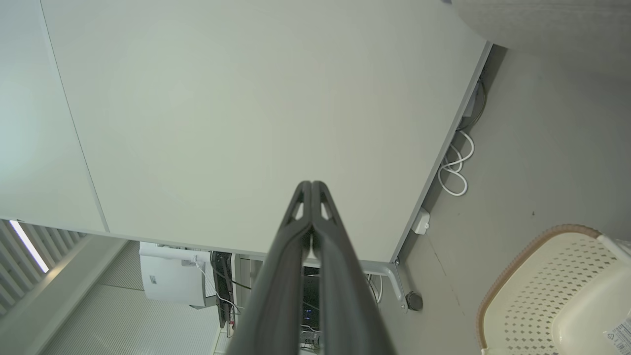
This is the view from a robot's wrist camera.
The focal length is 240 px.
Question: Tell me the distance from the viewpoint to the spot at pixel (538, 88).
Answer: 52.9 cm

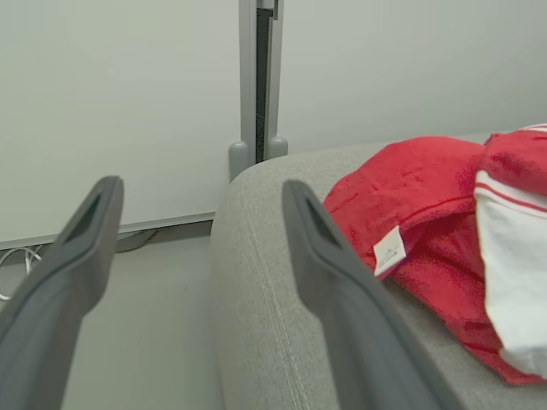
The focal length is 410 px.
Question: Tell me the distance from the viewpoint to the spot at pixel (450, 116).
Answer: 89.2 cm

